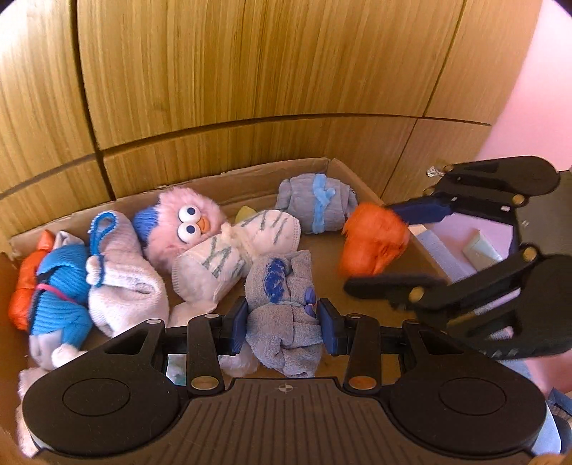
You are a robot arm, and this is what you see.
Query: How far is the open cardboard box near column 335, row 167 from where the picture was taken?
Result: 22.2 cm
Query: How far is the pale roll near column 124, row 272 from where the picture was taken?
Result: 11.9 cm
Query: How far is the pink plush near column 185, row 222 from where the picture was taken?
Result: 15.3 cm
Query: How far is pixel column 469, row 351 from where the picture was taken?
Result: 6.4 cm
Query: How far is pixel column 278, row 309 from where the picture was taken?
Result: 11.8 cm
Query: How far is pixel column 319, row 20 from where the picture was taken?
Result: 12.4 cm
